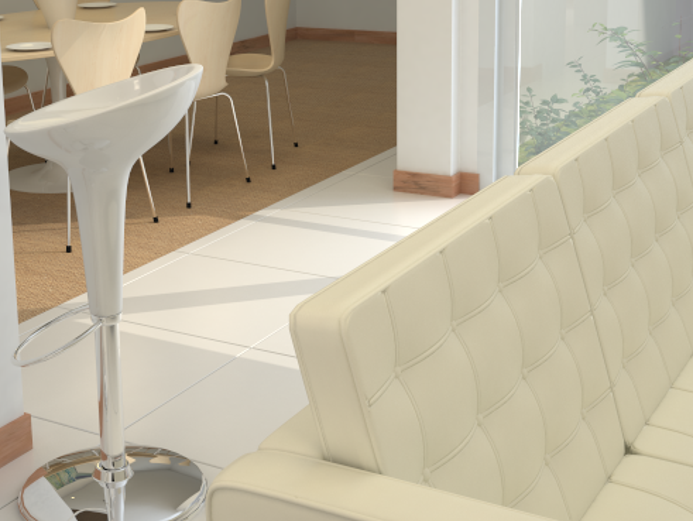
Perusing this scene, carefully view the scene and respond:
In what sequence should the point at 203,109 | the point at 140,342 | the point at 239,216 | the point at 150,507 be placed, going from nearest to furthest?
the point at 150,507, the point at 140,342, the point at 239,216, the point at 203,109

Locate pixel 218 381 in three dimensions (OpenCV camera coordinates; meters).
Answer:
(-0.37, 0.34, 3.61)

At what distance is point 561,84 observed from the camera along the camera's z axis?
531cm

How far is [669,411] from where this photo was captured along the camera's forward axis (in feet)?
7.81

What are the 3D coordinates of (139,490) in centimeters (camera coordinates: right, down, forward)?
(-48, 52, 290)

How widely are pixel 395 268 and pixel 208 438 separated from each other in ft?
5.70

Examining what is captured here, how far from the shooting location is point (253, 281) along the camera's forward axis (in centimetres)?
445

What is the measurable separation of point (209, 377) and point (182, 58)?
18.6ft

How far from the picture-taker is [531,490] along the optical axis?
187 centimetres

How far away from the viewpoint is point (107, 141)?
2538mm

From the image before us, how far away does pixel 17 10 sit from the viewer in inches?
289

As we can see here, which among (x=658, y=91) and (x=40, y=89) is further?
(x=40, y=89)

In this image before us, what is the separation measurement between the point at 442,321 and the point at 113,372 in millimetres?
1336

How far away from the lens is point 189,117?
7266 mm

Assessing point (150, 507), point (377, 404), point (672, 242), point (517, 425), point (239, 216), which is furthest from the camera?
point (239, 216)

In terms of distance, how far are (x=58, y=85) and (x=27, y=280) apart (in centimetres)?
158

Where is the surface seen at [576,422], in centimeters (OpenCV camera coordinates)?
(36, 25, 206)

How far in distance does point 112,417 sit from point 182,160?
347 centimetres

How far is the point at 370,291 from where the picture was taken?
1.57 meters

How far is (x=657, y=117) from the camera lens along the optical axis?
8.88 feet

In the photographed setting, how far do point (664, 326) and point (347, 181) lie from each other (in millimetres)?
3364

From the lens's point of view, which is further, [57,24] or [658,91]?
[57,24]

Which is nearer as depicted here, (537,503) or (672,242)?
(537,503)
